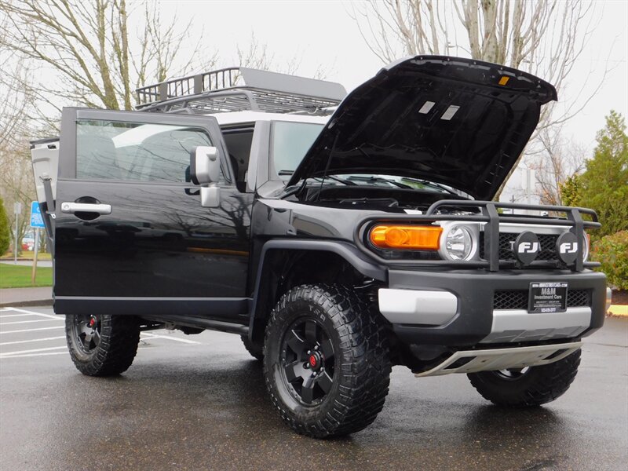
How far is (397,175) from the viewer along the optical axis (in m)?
5.29

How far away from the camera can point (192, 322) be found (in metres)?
5.34

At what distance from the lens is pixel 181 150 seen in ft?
16.9

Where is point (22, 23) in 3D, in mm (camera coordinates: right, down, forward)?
(-7249, -5259, 18062)

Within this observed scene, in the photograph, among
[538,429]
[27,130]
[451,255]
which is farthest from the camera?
[27,130]

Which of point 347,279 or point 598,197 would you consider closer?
point 347,279

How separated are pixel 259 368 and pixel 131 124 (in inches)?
111

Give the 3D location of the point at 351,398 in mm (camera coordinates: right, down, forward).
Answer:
(204, 893, 3984)

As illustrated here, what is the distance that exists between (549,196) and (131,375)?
113 feet

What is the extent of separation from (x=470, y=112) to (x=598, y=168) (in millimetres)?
11317

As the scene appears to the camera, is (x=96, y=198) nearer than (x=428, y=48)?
Yes

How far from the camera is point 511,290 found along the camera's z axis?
3.90m

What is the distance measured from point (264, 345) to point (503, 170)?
7.64 feet

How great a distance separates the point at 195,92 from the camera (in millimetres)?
6336

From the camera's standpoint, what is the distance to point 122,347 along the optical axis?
6.07m

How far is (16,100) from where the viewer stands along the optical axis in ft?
65.1

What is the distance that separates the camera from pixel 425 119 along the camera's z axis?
16.2ft

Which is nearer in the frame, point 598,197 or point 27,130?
point 598,197

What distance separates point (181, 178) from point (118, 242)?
24.9 inches

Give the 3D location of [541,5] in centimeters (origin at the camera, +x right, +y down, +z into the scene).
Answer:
(420, -426, 1342)

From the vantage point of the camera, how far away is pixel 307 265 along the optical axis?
15.5 feet

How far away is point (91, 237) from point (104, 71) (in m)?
14.3

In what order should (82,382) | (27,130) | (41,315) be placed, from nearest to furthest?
(82,382), (41,315), (27,130)
